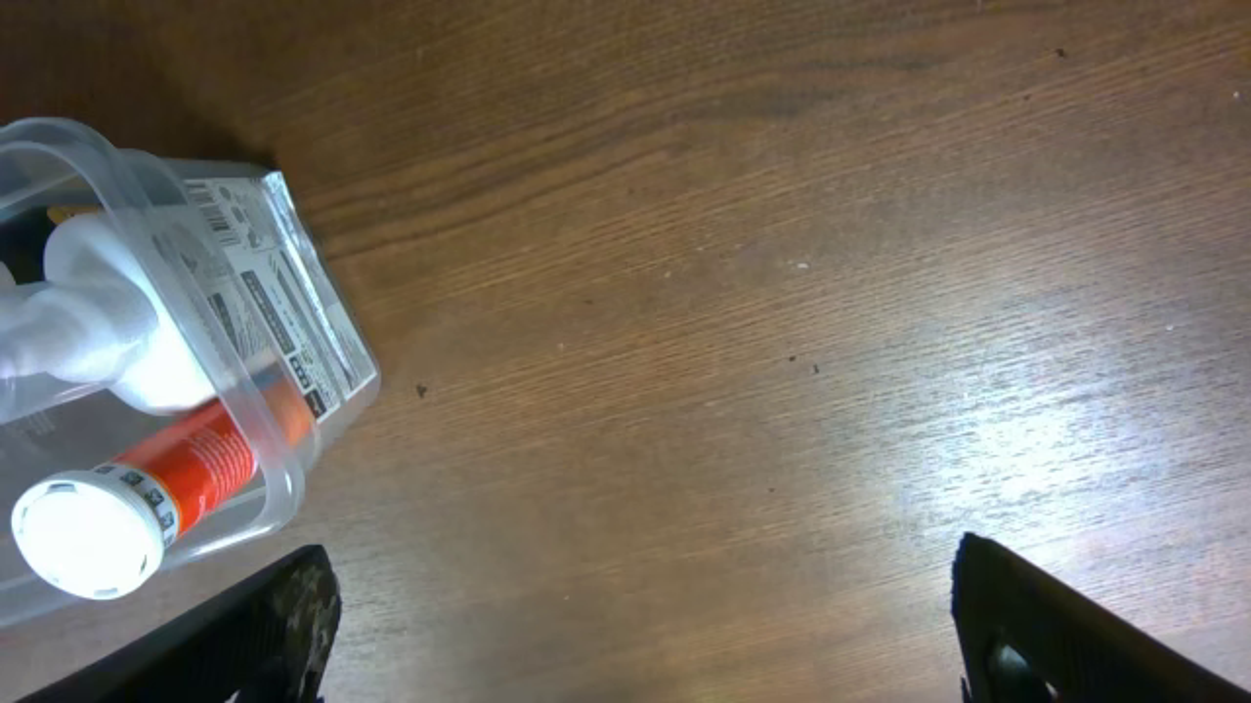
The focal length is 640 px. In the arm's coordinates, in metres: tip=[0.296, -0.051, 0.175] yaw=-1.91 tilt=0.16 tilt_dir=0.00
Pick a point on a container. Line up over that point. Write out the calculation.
Container: pixel (202, 215)
Where the gripper would land: (645, 312)
Error right in the picture: about -0.141 m
Error up in the picture: about 0.045 m
Picture right, in the arm's axes = (cos(yaw), sin(yaw)) = (cos(-1.91), sin(-1.91)) = (-0.333, -0.943)
Picture up, in the arm's axes = (-sin(yaw), cos(yaw)) = (0.943, -0.333)
Move = error right * picture right + error up * picture up = -0.141 * (-0.333, -0.943) + 0.045 * (0.943, -0.333) = (0.089, 0.118) m
New position = tip + move = (0.296, -0.051) + (0.089, 0.118) = (0.385, 0.067) m
Length of the move = sqrt(0.089^2 + 0.118^2) = 0.148 m
Lined up before the move (within 0.02 m)? 0.148 >= 0.02, so no
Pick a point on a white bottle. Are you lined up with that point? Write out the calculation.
White bottle: pixel (88, 332)
Where the gripper would land: (645, 312)
Error right in the picture: about -0.144 m
Error up in the picture: about 0.017 m (measured in the arm's xy plane; from this camera angle, the point appears below the landing spot)
Picture right, in the arm's axes = (cos(yaw), sin(yaw)) = (cos(-1.91), sin(-1.91)) = (-0.333, -0.943)
Picture up, in the arm's axes = (-sin(yaw), cos(yaw)) = (0.943, -0.333)
Move = error right * picture right + error up * picture up = -0.144 * (-0.333, -0.943) + 0.017 * (0.943, -0.333) = (0.064, 0.130) m
New position = tip + move = (0.296, -0.051) + (0.064, 0.130) = (0.360, 0.079) m
Length of the move = sqrt(0.064^2 + 0.130^2) = 0.145 m
Lined up (within 0.02 m)? 0.145 >= 0.02, so no
